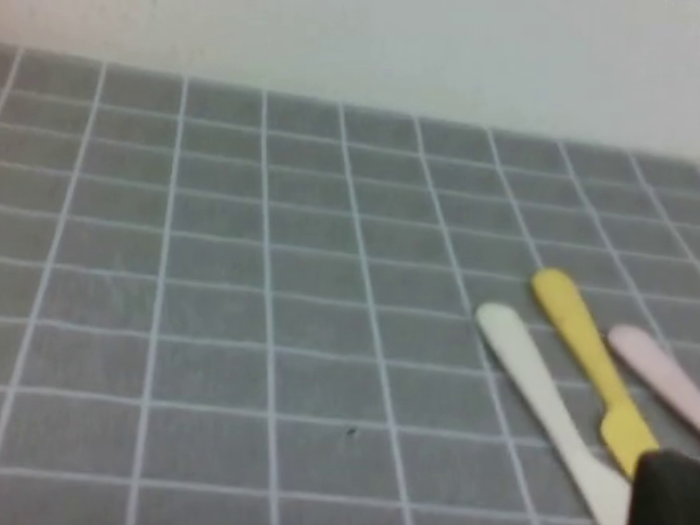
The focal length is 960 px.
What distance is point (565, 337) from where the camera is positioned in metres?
0.443

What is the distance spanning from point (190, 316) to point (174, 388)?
1.70 inches

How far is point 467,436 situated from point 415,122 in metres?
0.264

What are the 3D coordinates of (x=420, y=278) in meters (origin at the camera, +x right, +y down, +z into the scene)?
(0.033, 0.008, 0.462)

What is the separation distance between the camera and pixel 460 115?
23.68 inches

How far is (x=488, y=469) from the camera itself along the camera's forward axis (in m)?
0.369

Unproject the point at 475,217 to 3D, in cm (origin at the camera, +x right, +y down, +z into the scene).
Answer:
(6.7, -2.4, 52.0)

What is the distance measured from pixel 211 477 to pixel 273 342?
7.9 centimetres

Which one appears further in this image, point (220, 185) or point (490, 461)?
point (220, 185)

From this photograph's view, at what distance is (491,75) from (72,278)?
0.975 feet

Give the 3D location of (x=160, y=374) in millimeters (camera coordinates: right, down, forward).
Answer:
(-73, 43, 369)

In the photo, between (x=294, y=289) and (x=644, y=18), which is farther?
(x=644, y=18)

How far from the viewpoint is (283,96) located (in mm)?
582

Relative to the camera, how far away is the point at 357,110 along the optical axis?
589 millimetres

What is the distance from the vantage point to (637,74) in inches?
23.30

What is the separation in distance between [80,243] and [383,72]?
0.234 m

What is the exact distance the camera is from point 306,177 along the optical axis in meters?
0.512

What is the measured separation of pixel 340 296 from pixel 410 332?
0.118 feet

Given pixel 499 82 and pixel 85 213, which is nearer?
pixel 85 213

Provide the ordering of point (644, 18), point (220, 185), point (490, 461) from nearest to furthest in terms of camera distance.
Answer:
point (490, 461) → point (220, 185) → point (644, 18)

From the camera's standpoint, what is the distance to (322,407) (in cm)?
37.5

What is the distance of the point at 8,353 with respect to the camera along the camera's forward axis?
1.177 ft

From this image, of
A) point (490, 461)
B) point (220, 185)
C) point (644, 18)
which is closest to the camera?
point (490, 461)
